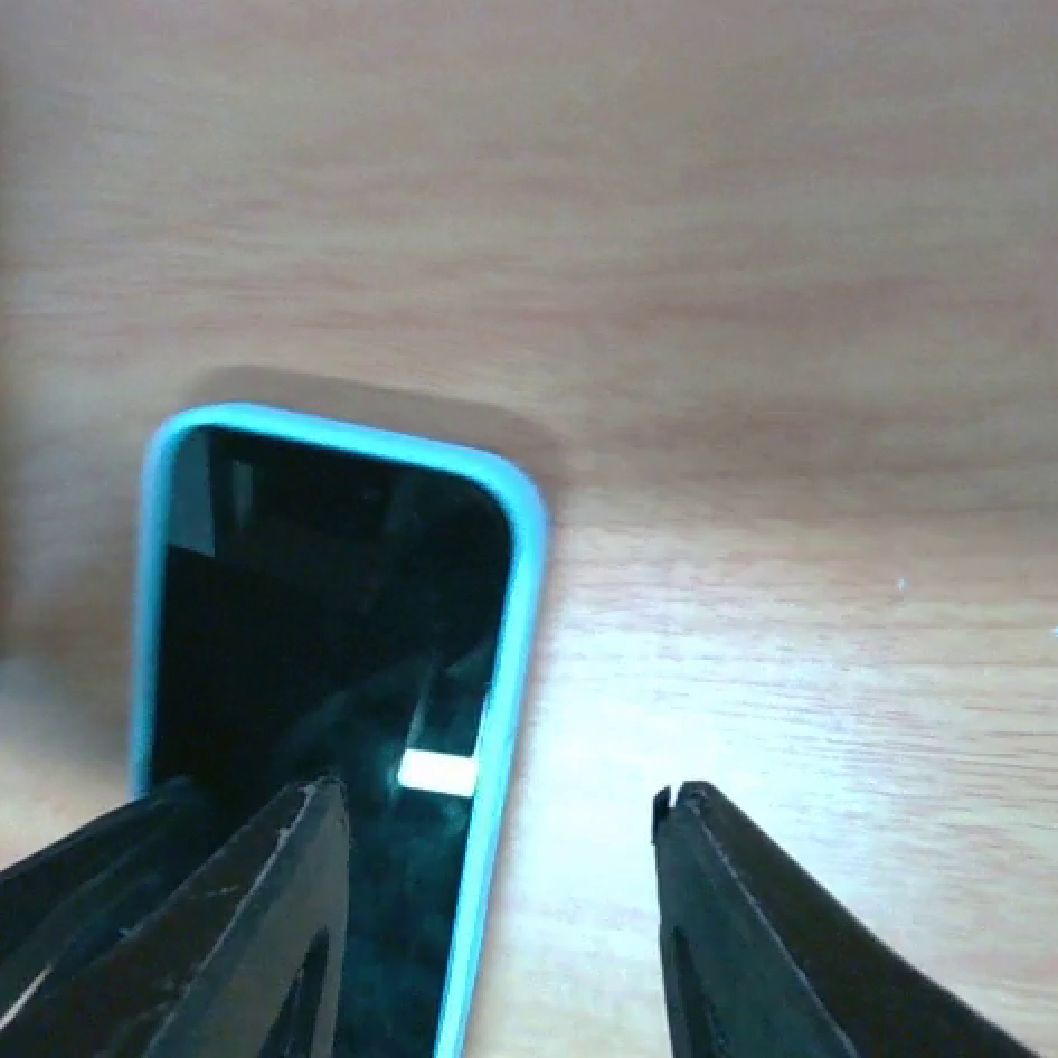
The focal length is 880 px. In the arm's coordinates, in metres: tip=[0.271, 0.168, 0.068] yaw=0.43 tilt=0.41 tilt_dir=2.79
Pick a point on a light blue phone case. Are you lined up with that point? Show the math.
Light blue phone case: at (513, 488)
Going straight down, the gripper lands at: (608, 647)
Offset right in the picture ≈ -0.015 m
Offset up in the picture ≈ 0.030 m
Picture right, in the arm's axes = (cos(yaw), sin(yaw)) = (cos(0.43), sin(0.43)) = (0.909, 0.417)
Picture up, in the arm's axes = (-sin(yaw), cos(yaw)) = (-0.417, 0.909)
Move = offset right × picture right + offset up × picture up = -0.015 × (0.909, 0.417) + 0.030 × (-0.417, 0.909) = (-0.026, 0.021) m
Goal = tip + move = (0.271, 0.168) + (-0.026, 0.021) = (0.245, 0.189) m
Length of the move = √((-0.026)² + 0.021²) = 0.033 m
Lined up (within 0.02 m)? 0.033 ≥ 0.02, so no
